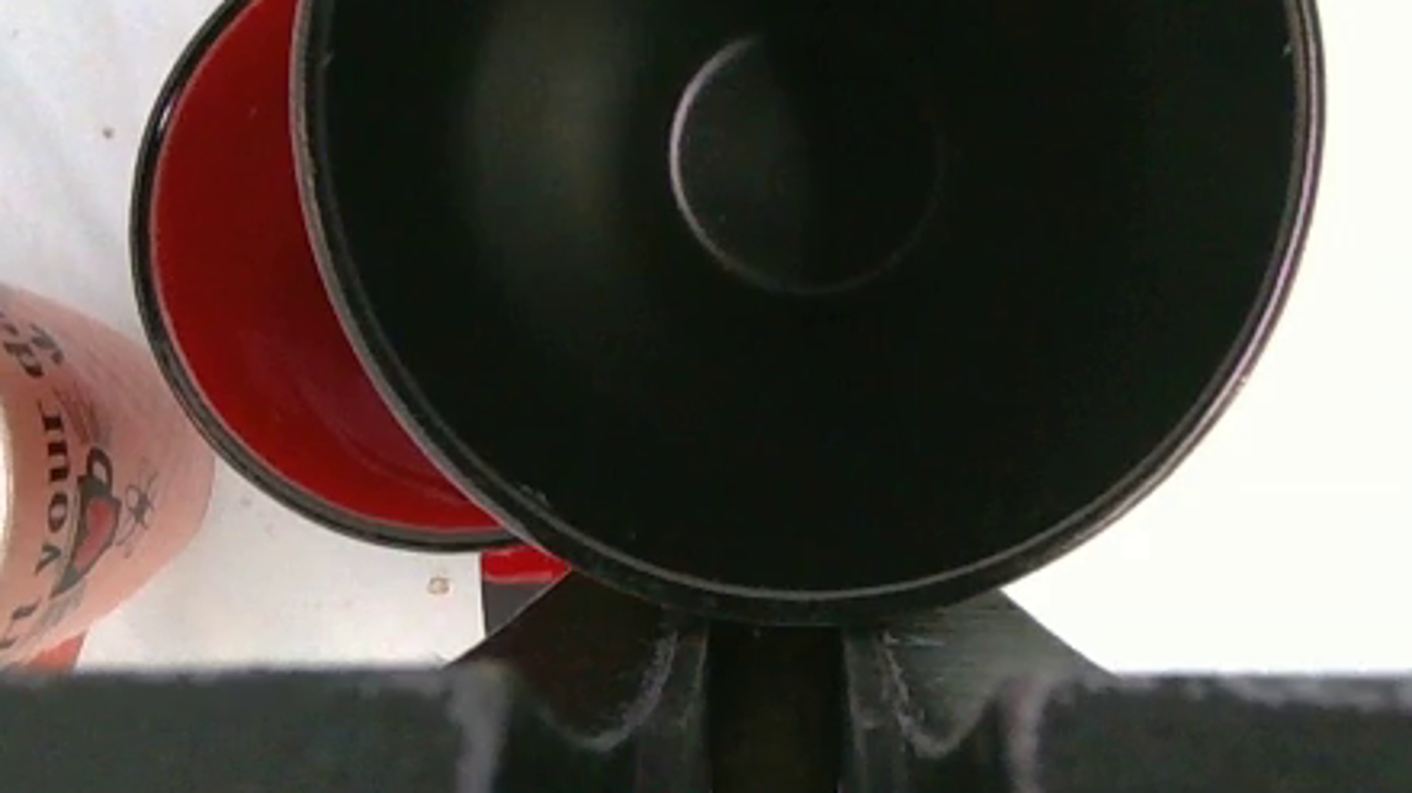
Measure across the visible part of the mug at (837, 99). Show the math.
True size ≈ 7.0 cm
Opposite edges: (293, 99), (1320, 99)
Size in the image = 1320 - 293 = 1027 px
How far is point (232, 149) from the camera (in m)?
0.18
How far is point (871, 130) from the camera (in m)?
0.14
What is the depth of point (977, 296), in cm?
12.7
